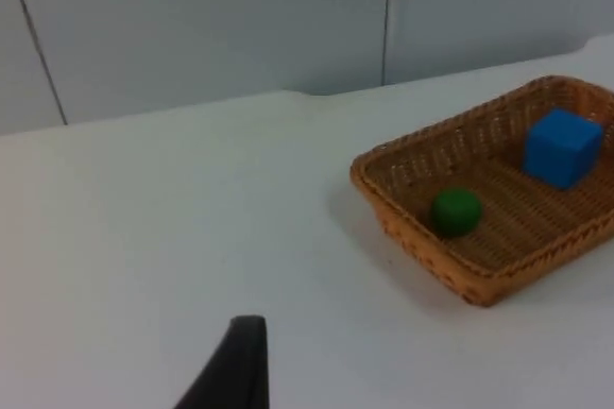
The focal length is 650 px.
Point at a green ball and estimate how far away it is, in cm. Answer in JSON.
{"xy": [455, 209], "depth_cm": 56.9}
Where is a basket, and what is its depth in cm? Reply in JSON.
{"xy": [416, 239], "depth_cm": 53.2}
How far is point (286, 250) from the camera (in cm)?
60.9
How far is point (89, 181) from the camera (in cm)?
70.0
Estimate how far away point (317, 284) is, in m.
0.576
